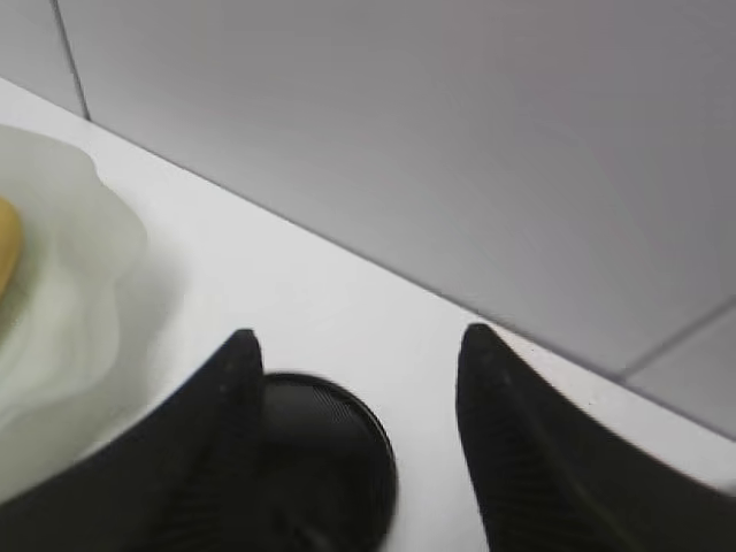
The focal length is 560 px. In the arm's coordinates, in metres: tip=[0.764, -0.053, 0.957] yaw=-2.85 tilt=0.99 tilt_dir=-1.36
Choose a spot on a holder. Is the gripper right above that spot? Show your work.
Holder: at (335, 461)
Going straight down, the gripper lands at: (318, 500)
Offset right in the image ≈ 0.007 m
Offset up in the image ≈ 0.018 m
Image right, in the arm's axes = (cos(yaw), sin(yaw)) = (cos(-2.85), sin(-2.85)) = (-0.958, -0.287)
Image up, in the arm's axes = (-sin(yaw), cos(yaw)) = (0.287, -0.958)
Move = offset right × image right + offset up × image up = 0.007 × (-0.958, -0.287) + 0.018 × (0.287, -0.958) = (-0.002, -0.019) m
Goal = tip + move = (0.764, -0.053) + (-0.002, -0.019) = (0.762, -0.072) m
Length of the move = √((-0.002)² + (-0.019)²) = 0.019 m
Lined up (within 0.02 m)? 0.019 < 0.02, so yes
